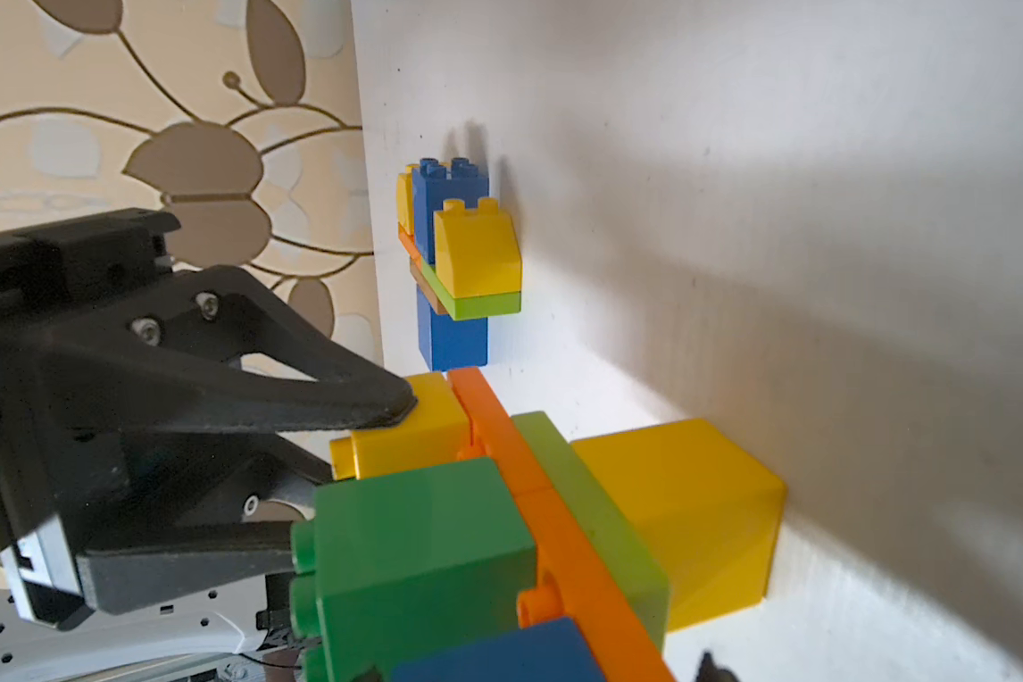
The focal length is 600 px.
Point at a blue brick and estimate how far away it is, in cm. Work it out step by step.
Pixel: (437, 181)
Edge pixels: (413, 230), (468, 161)
Size in pixels = sqrt((468 - 413)^2 + (230 - 161)^2) = 88 px
True size ≈ 3.8 cm
Distance from the camera = focal length * true size / size in pixels = 600 * 3.8 / 88 = 25.9 cm
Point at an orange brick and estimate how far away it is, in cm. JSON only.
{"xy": [574, 590], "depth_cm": 9.4}
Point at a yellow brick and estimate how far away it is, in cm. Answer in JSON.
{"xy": [699, 497], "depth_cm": 12.2}
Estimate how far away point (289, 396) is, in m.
0.15
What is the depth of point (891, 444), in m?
0.10
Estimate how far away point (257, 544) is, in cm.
17.3
